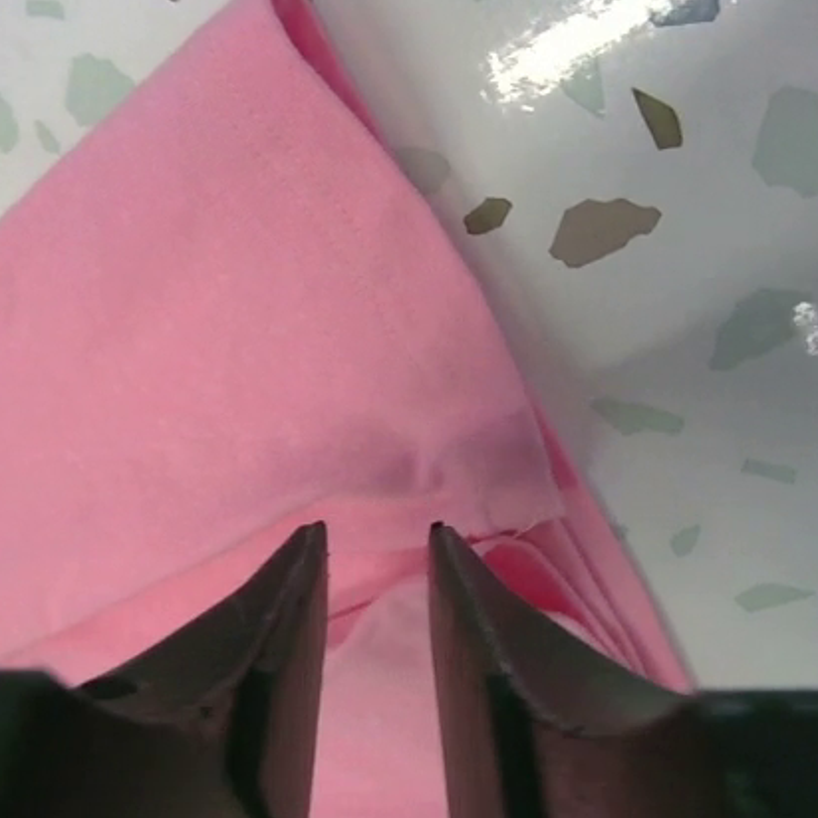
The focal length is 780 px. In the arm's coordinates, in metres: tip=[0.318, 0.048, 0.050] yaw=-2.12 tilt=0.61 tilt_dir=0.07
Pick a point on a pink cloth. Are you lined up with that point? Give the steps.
Pink cloth: at (223, 338)
Spot straight below the gripper: (430, 477)
Error right in the picture ≈ -0.052 m
Error up in the picture ≈ 0.027 m
Picture right, in the arm's axes = (cos(yaw), sin(yaw)) = (cos(-2.12), sin(-2.12)) = (-0.522, -0.853)
Picture up, in the arm's axes = (-sin(yaw), cos(yaw)) = (0.853, -0.522)
Move = error right × picture right + error up × picture up = -0.052 × (-0.522, -0.853) + 0.027 × (0.853, -0.522) = (0.050, 0.030) m
Goal = tip + move = (0.318, 0.048) + (0.050, 0.030) = (0.368, 0.078) m
Distance to move = √(0.050² + 0.030²) = 0.058 m
Lined up (within 0.02 m)? 0.058 ≥ 0.02, so no
